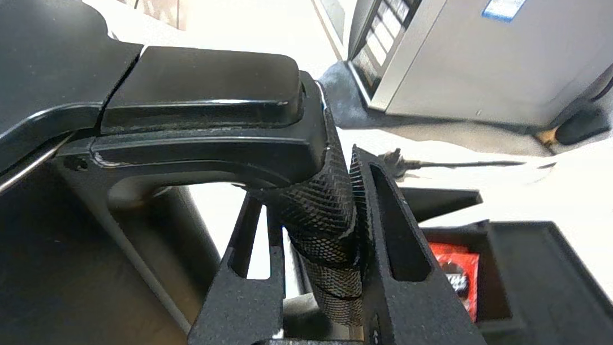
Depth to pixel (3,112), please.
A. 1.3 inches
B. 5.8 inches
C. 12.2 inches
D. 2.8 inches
D
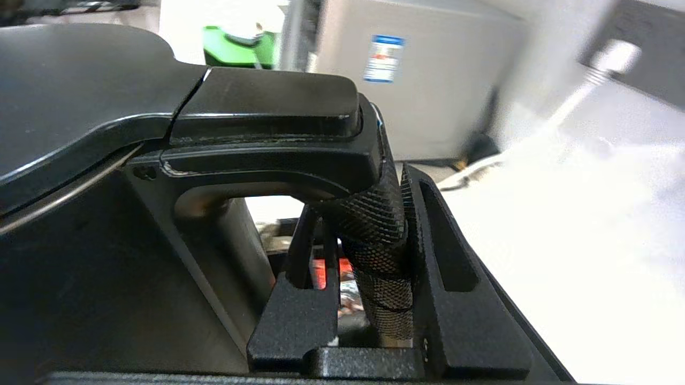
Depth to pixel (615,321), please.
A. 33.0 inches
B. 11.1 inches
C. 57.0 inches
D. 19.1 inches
D
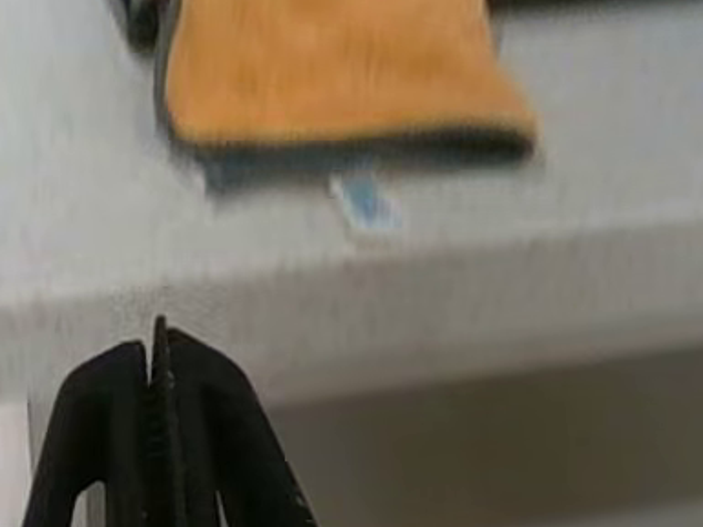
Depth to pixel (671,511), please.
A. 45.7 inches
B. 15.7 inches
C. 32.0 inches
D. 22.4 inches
C
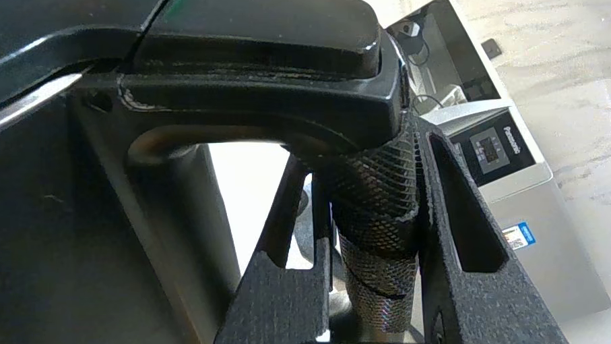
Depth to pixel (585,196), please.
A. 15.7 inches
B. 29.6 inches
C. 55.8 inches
B
